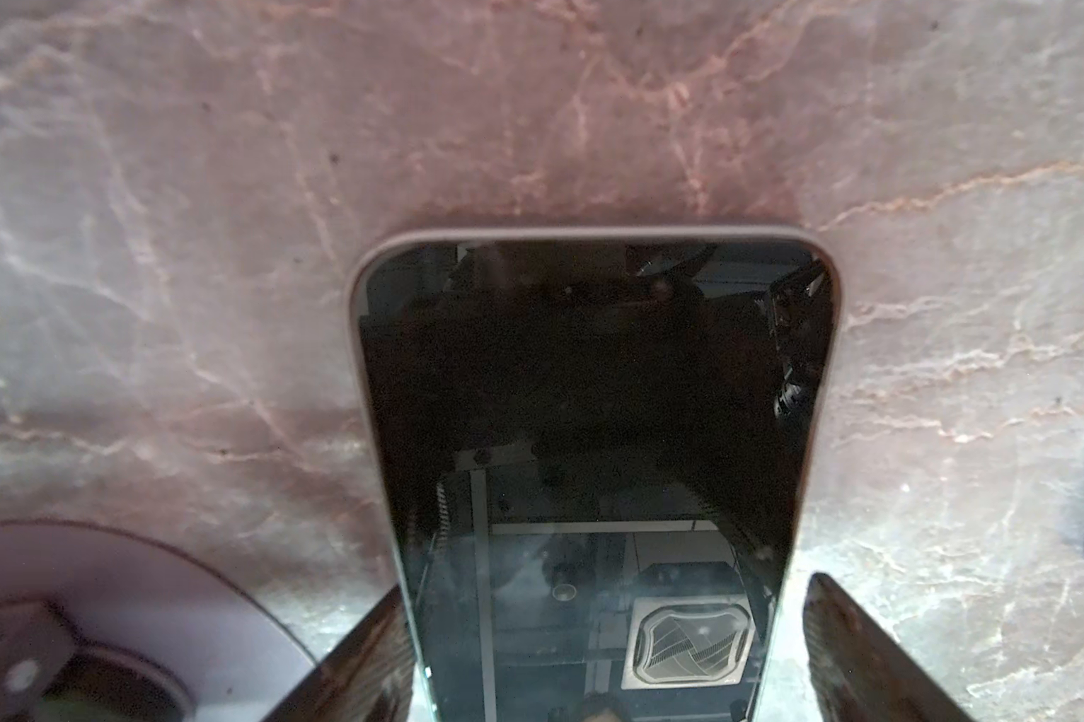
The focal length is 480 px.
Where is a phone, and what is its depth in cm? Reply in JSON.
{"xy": [591, 374], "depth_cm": 7.4}
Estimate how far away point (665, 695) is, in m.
0.103
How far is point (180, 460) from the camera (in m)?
0.079
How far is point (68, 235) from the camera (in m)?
0.065
